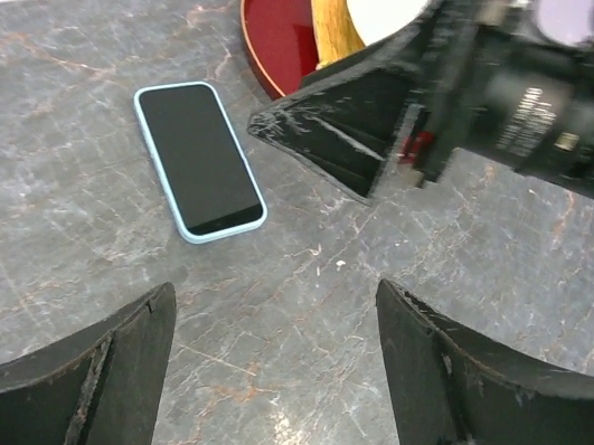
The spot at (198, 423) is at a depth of 297 mm.
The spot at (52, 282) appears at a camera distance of 305 mm.
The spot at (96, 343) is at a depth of 91 mm.
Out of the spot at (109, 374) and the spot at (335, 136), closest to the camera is the spot at (109, 374).
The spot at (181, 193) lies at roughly 354 mm from the camera.
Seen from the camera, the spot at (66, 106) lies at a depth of 367 mm.
